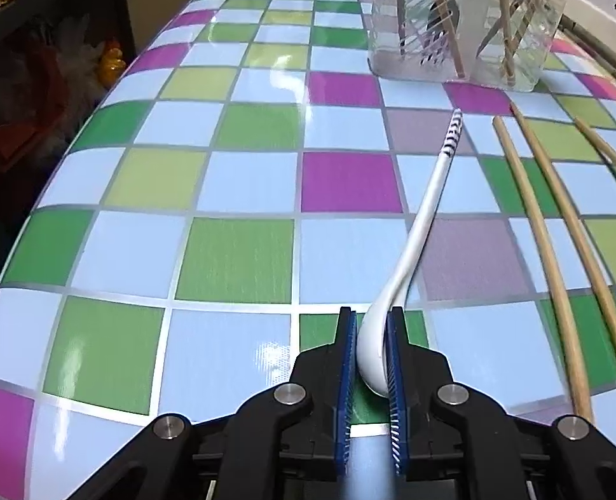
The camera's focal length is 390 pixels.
How far apart, point to point, are the surface at (x=520, y=282) and the checkered table at (x=239, y=182), in cm? Roughly is fine.
14
What's the depth to the checkered table at (x=239, y=182), in cm? Roughly is fine.
19
Please report the distance between the lens and the surface at (x=424, y=429). In cm, please. Roughly is fine.
7
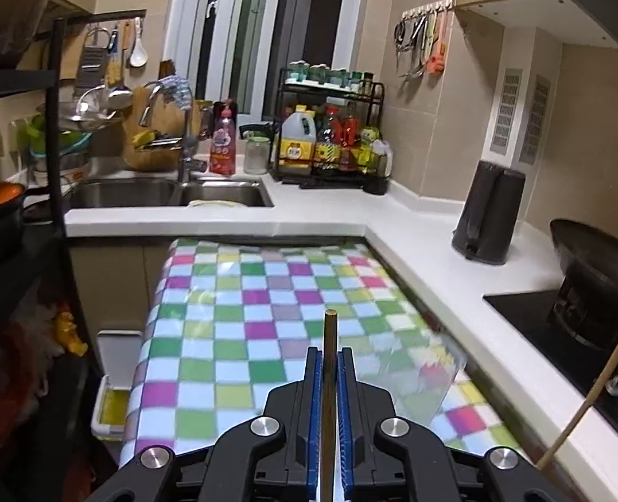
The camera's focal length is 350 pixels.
How far apart, point to point, are the desk at (x=238, y=331) and the surface at (x=288, y=315), in cm? Roughly is fine.
10
What's the depth to the surface at (x=257, y=165), in cm? Roughly is fine.
135
Please report the distance between the lens and the desk at (x=238, y=331). In cm, please. Roughly is fine.
55
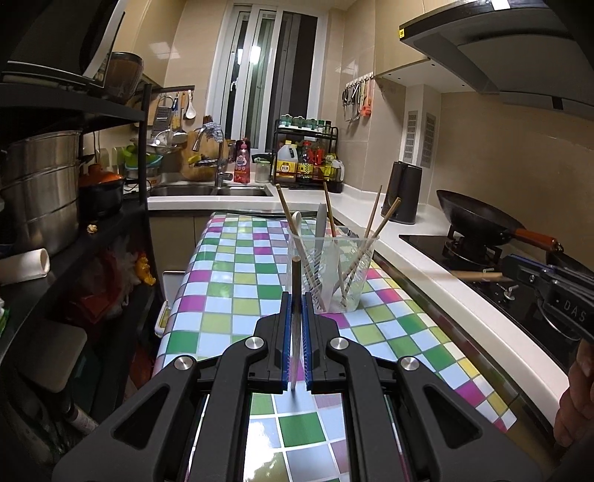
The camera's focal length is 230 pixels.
How far apart, point to point, are the surface at (x=362, y=421) and the single wooden chopstick at (x=296, y=281), in cm? Roughly is fine.
9
What's the depth to the single wooden chopstick at (x=296, y=281), in cm? Roughly is fine.
12
Please report the distance between the lens and the checkered tablecloth at (x=229, y=281). In cm, please. Roughly is fine.
46
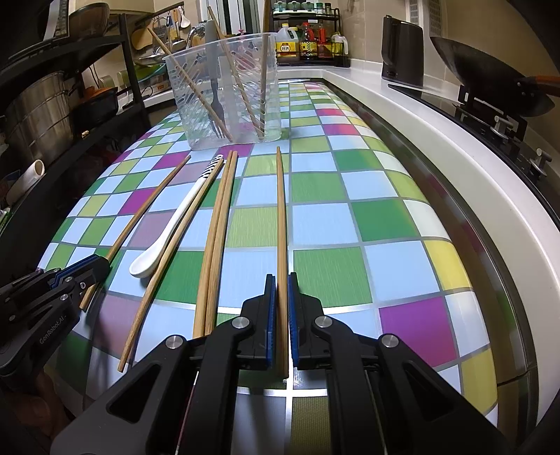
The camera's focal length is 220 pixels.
How far apart, point to point, are the fork at (x=216, y=105) and the surface at (x=314, y=314), in cm? Roughly is fine.
28
What's the depth to the fork at (x=216, y=105), in cm? Roughly is fine.
25
Please report the distance between the lens and the surface at (x=403, y=156). In cm, please. Roughly is fine.
26
